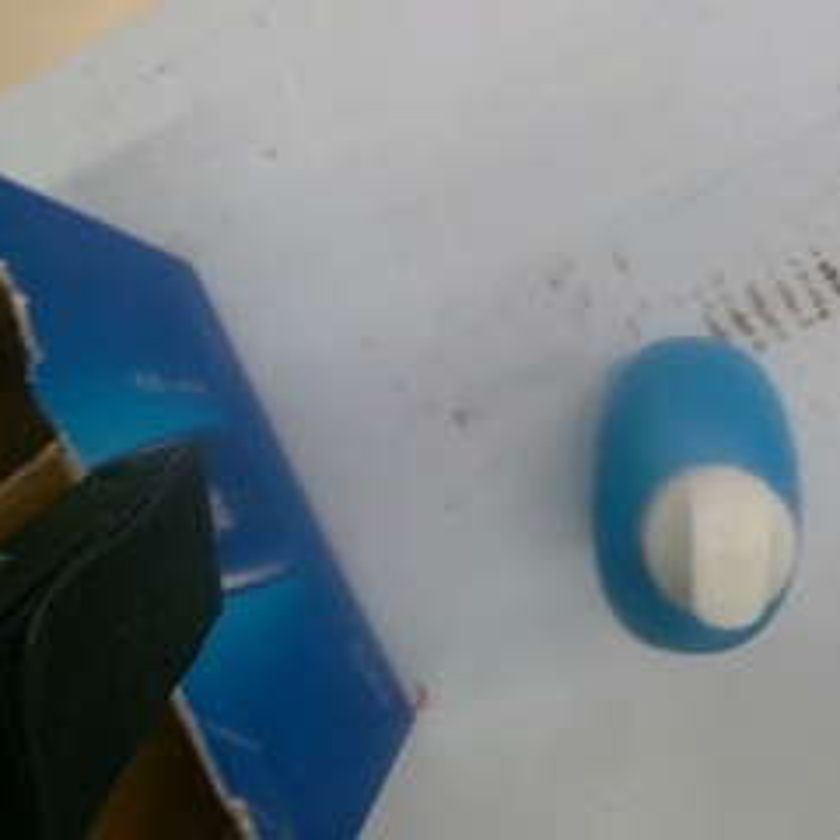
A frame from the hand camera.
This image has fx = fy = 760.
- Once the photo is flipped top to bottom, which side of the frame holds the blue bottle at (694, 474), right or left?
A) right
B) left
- A
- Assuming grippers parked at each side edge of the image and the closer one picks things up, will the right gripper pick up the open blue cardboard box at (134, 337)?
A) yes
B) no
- B
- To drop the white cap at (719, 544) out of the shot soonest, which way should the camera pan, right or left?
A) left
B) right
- A
